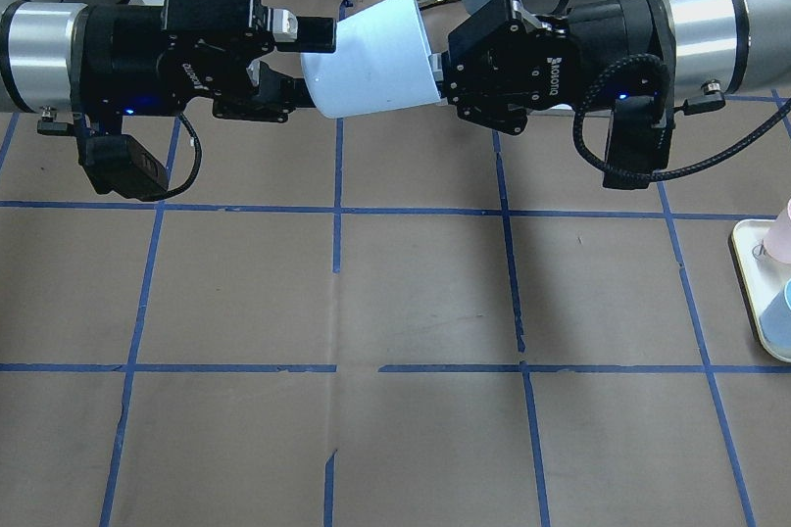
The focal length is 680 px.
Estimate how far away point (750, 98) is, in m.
1.111
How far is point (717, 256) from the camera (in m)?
0.959
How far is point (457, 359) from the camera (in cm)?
86.4
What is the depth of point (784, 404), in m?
0.859
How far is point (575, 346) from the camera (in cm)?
88.1
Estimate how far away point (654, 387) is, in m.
0.861
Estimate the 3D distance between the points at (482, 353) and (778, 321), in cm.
37.3
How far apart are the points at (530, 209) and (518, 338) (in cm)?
20.9
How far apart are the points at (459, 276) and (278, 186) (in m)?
0.292
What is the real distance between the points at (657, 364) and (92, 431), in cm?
69.7
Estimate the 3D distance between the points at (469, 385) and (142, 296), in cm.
43.8
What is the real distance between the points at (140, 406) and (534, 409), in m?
0.476
